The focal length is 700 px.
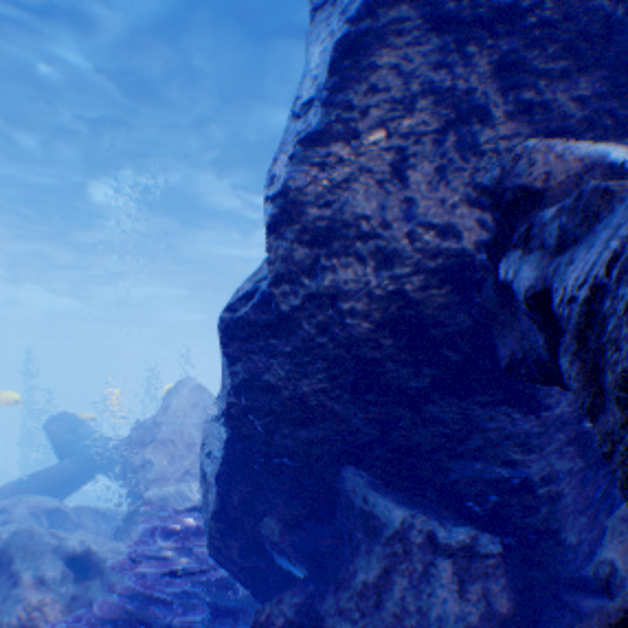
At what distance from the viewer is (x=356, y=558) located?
4.50 metres

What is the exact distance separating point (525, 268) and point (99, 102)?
18590 millimetres

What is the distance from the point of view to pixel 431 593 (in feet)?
12.8

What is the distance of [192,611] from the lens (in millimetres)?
5912

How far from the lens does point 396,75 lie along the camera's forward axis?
4.11 m

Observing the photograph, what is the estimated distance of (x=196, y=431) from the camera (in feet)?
41.5

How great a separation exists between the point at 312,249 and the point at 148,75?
15199mm

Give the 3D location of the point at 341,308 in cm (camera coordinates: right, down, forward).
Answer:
(14, 0, 418)

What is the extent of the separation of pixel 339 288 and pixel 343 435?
1043 mm

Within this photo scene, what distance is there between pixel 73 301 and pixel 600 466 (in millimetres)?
46518

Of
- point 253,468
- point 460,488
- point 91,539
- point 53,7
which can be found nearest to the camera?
point 460,488

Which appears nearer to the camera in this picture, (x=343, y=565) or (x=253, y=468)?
(x=343, y=565)

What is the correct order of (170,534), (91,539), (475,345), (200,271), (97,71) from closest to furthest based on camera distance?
(475,345) → (170,534) → (91,539) → (97,71) → (200,271)

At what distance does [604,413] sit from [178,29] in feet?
52.4

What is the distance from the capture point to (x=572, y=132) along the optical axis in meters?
4.02

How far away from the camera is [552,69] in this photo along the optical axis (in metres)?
3.97

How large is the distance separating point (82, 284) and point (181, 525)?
122 ft

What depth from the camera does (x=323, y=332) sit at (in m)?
4.26

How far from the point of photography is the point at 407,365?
4.24 metres

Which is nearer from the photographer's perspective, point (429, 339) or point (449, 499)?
point (429, 339)

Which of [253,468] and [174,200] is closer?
[253,468]

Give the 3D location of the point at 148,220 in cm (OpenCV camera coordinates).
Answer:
(-694, -367, 2912)

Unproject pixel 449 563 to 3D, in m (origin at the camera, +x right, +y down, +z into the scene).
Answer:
(0.77, 1.46, 4.02)
